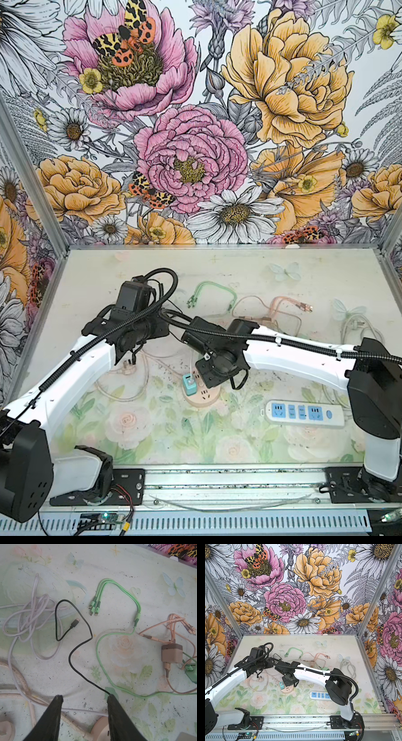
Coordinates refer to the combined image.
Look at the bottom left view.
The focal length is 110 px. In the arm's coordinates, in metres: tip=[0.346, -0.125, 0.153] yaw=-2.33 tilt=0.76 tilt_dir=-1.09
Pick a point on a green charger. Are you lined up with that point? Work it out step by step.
Green charger: pixel (194, 676)
Going straight down, the gripper lands at: (63, 683)
Gap right in the picture ≈ 0.369 m
Gap up in the picture ≈ 0.003 m
Picture right, in the arm's axes = (cos(yaw), sin(yaw)) = (cos(-2.33), sin(-2.33)) = (-0.688, -0.725)
Picture up, in the arm's axes = (-sin(yaw), cos(yaw)) = (0.725, -0.688)
Move = gap right × picture right + gap up × picture up = 0.369 × (-0.688, -0.725) + 0.003 × (0.725, -0.688) = (-0.252, -0.270) m
New position = tip + move = (0.346, -0.125) + (-0.252, -0.270) = (0.094, -0.395) m
Distance to move = √((-0.252)² + (-0.270)²) = 0.369 m
Lined up (within 0.02 m)? 0.369 ≥ 0.02, so no
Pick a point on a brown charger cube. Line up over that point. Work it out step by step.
Brown charger cube: pixel (172, 653)
Going straight down, the gripper lands at: (63, 683)
Gap right in the picture ≈ 0.275 m
Gap up in the picture ≈ 0.060 m
Picture right, in the arm's axes = (cos(yaw), sin(yaw)) = (cos(-2.33), sin(-2.33)) = (-0.688, -0.725)
Picture up, in the arm's axes = (-sin(yaw), cos(yaw)) = (0.725, -0.688)
Move = gap right × picture right + gap up × picture up = 0.275 × (-0.688, -0.725) + 0.060 × (0.725, -0.688) = (-0.146, -0.241) m
New position = tip + move = (0.346, -0.125) + (-0.146, -0.241) = (0.200, -0.366) m
Distance to move = √((-0.146)² + (-0.241)²) = 0.282 m
Lined up before the move (within 0.02 m)? 0.282 ≥ 0.02, so no
